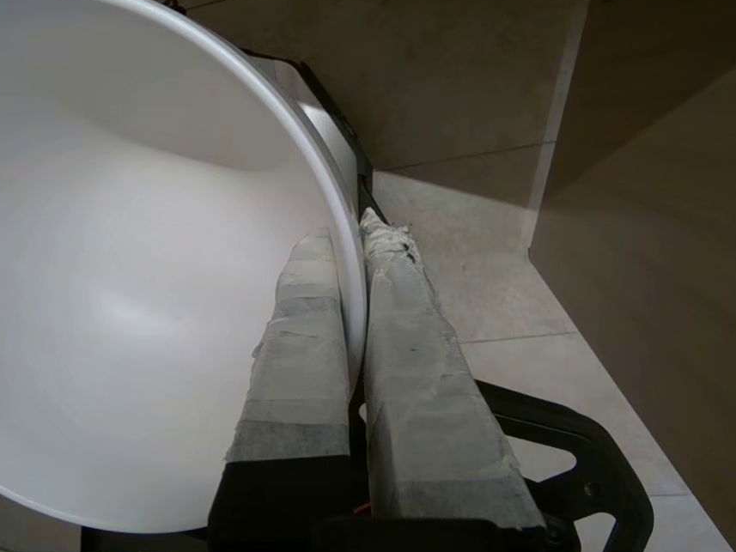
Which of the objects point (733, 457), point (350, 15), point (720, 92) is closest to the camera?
point (733, 457)

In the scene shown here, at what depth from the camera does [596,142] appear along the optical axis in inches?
26.61

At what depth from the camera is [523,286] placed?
1.001 metres

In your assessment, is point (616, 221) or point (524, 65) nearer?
point (616, 221)

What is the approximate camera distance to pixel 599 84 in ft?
2.340

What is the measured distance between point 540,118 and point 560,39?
0.119m

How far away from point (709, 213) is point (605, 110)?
30.3cm

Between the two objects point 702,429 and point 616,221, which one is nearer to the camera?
point 702,429

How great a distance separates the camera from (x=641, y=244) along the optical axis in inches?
19.77

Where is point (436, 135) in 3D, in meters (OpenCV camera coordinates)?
(0.111, -0.235, 0.942)

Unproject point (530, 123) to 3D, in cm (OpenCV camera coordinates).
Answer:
(25.8, -24.6, 92.3)

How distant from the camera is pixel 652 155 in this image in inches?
20.10

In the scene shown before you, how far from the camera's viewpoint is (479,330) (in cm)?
103.5

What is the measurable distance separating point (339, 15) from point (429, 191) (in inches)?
12.84

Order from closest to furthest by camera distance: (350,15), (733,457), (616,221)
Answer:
(733,457) → (616,221) → (350,15)

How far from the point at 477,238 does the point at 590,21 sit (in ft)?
1.198

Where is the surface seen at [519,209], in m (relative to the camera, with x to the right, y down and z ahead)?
(0.250, -0.111, 0.964)

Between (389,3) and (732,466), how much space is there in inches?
31.39

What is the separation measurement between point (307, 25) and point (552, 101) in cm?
41.7

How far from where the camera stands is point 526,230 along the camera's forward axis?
97.3 centimetres

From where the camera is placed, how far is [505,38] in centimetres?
89.0

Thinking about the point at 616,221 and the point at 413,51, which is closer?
the point at 616,221

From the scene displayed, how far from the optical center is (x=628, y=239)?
534 millimetres
